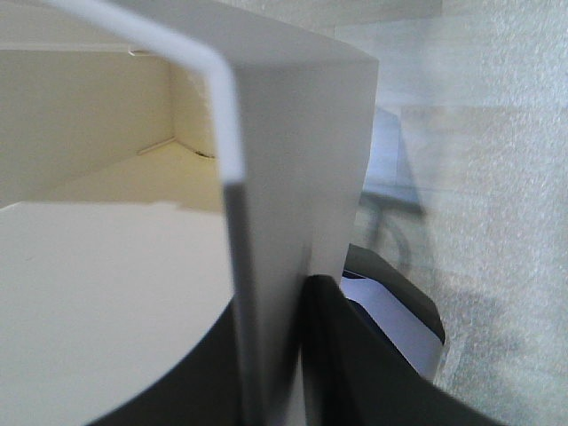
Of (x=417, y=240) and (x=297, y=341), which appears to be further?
(x=417, y=240)

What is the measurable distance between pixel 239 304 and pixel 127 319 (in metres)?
0.214

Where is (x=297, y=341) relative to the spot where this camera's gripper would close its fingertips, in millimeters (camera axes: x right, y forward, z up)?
(3, 2, -9)

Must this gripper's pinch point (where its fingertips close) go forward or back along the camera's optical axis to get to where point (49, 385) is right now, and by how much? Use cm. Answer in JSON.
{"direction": "forward", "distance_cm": 11.6}

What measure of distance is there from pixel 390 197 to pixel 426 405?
752 mm

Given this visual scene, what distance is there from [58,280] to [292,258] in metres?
0.250

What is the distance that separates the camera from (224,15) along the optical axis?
149mm

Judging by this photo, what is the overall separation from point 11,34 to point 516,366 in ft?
2.644

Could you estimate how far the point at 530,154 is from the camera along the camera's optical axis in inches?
26.48

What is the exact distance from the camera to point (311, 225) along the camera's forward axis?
143 mm

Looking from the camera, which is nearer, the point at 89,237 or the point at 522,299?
the point at 89,237

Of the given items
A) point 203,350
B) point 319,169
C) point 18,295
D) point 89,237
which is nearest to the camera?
point 203,350

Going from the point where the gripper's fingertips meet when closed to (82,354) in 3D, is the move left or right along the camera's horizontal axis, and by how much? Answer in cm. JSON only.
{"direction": "left", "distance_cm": 11.8}

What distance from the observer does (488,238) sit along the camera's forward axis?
71.5cm

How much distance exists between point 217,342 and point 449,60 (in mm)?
722

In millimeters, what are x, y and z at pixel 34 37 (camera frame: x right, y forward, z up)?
(-217, 378, 138)

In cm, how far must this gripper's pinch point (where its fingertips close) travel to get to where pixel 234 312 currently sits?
3.0

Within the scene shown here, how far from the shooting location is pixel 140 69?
0.533 meters

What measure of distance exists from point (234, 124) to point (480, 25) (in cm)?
71.3

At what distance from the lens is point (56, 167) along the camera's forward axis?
43.1cm

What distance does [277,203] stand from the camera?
103 millimetres

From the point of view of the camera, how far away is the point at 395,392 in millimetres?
67

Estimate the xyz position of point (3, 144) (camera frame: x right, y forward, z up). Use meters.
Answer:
(-0.243, 0.379, 0.047)

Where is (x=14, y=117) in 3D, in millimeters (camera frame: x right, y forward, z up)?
(-233, 378, 70)

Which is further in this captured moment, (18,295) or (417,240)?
(417,240)

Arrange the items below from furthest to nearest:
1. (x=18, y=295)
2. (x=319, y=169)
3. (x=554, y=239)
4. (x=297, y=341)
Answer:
(x=554, y=239) → (x=18, y=295) → (x=319, y=169) → (x=297, y=341)

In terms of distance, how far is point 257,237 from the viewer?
88 millimetres
